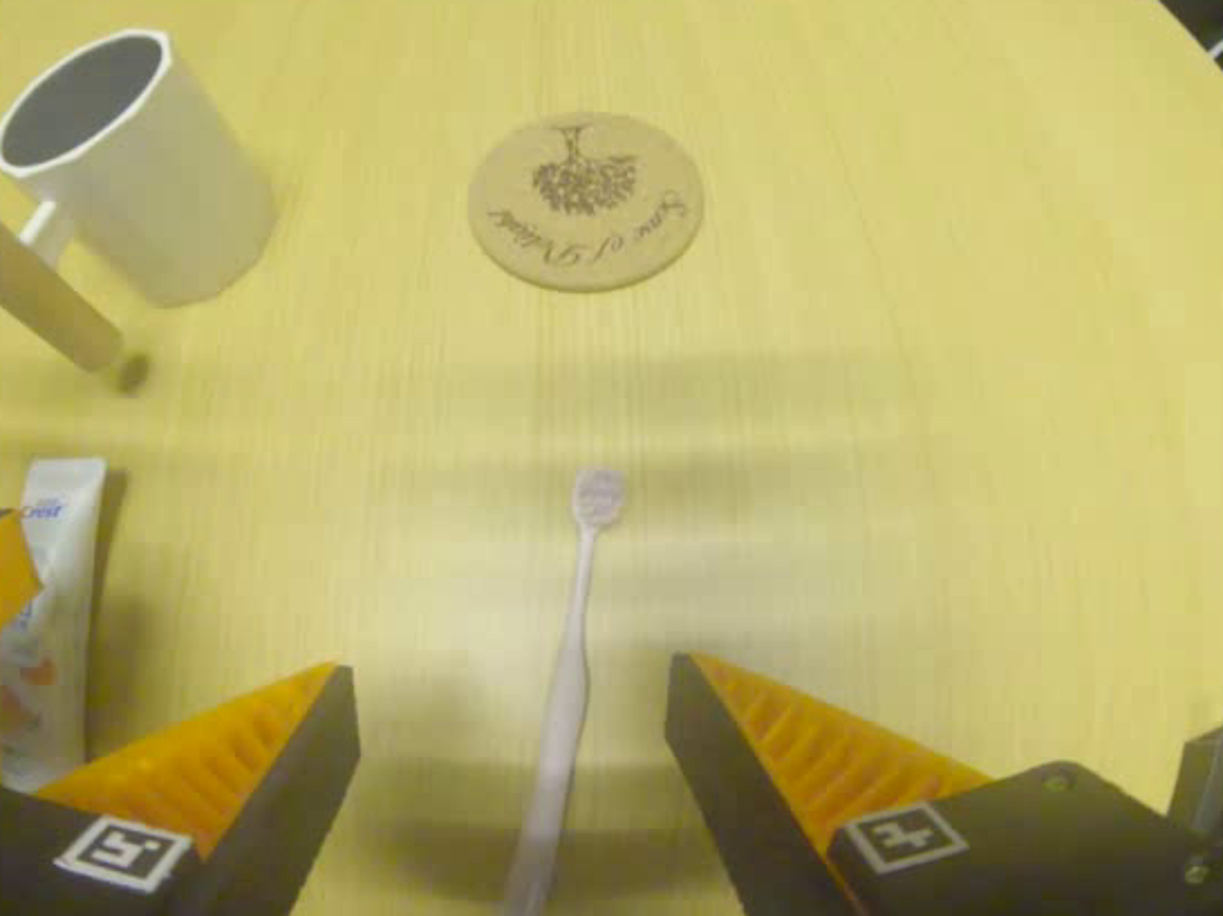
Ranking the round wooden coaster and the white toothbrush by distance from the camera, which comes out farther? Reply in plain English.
The round wooden coaster is further.
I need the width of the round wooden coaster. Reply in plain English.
I'd put it at 9 centimeters.
